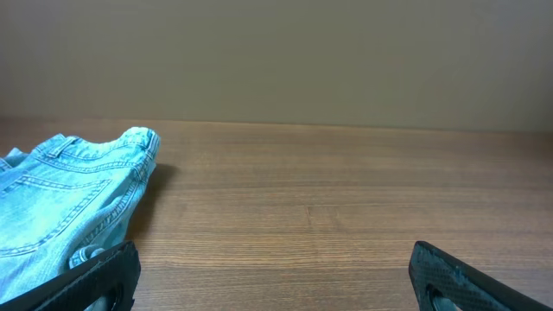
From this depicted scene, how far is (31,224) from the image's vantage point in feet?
0.92

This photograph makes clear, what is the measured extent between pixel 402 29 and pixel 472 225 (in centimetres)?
37.1

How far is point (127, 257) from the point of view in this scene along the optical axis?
0.09m

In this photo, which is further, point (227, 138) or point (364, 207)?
point (227, 138)

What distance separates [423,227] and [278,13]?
0.42 metres

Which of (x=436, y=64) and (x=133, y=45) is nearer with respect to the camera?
(x=133, y=45)

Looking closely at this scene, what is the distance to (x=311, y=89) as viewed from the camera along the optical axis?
0.59 m

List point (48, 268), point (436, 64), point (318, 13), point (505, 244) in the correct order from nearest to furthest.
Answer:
point (48, 268)
point (505, 244)
point (318, 13)
point (436, 64)

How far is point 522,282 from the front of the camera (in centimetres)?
30.2

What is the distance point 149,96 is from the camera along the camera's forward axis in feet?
1.88

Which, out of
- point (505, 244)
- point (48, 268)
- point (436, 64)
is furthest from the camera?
point (436, 64)

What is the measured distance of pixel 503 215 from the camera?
39.9cm

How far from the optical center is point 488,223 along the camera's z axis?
1.253 ft

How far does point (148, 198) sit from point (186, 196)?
0.05 metres

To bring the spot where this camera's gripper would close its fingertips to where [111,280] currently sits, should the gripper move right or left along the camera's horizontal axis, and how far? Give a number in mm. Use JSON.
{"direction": "left", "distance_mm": 47}

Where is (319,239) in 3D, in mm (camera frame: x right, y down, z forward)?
(50, 100, 335)

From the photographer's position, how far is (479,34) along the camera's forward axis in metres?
0.54

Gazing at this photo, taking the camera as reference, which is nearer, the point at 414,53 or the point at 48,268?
the point at 48,268

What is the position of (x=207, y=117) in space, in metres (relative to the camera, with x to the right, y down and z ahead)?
(-0.150, -0.083, 0.607)

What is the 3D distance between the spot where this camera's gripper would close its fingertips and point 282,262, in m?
0.22

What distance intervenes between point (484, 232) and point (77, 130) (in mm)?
697

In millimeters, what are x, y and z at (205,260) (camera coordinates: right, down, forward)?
(-77, 111, 298)

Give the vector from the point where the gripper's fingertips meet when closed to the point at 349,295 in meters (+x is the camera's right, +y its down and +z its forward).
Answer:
(0.072, 0.103, 0.178)

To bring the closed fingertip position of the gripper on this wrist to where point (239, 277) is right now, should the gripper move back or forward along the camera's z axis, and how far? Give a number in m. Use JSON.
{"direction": "forward", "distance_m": 0.188}

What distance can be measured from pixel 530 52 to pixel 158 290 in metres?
0.78

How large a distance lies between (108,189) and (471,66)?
0.69 meters

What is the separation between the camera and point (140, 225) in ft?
1.10
